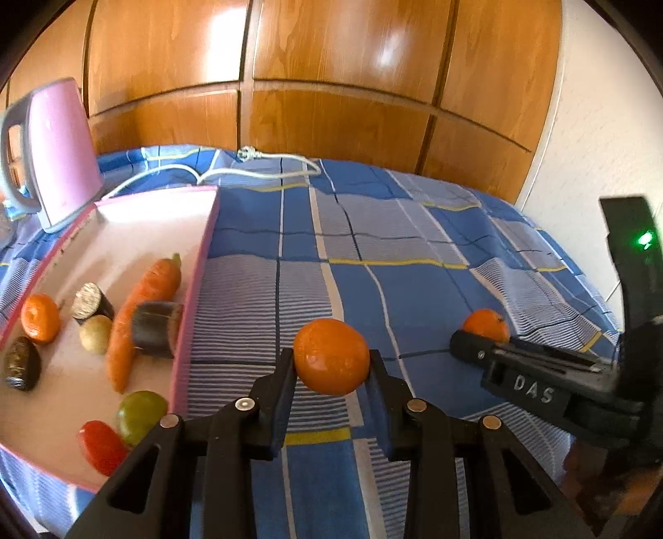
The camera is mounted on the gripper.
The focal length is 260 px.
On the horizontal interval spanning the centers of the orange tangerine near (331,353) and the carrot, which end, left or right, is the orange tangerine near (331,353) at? Right.
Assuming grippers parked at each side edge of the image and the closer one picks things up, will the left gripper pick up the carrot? Yes.
